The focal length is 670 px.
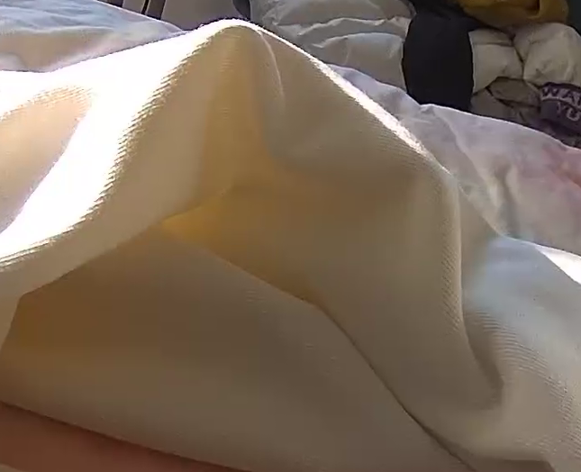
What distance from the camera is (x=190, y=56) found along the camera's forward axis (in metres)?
0.204

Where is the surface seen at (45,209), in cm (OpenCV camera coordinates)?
(-6.7, -1.0, 17.6)

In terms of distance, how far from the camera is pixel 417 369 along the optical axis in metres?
0.225

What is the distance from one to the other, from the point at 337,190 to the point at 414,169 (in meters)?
0.029

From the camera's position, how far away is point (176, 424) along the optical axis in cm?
20.6

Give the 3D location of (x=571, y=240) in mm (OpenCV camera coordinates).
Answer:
(193, -1, 439)

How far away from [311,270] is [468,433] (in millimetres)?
79

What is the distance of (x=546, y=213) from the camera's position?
1.487ft

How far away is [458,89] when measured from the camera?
41.07 inches

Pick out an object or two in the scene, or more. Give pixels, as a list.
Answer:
- cream garment (150, 224)

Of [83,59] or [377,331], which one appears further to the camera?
[83,59]

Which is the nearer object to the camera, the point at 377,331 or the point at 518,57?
the point at 377,331

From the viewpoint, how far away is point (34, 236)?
16.5 centimetres

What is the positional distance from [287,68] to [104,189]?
84 millimetres

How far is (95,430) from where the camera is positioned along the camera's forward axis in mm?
199

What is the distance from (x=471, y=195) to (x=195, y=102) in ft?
0.931

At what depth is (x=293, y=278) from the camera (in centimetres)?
23.7

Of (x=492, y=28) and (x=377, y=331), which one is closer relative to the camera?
(x=377, y=331)
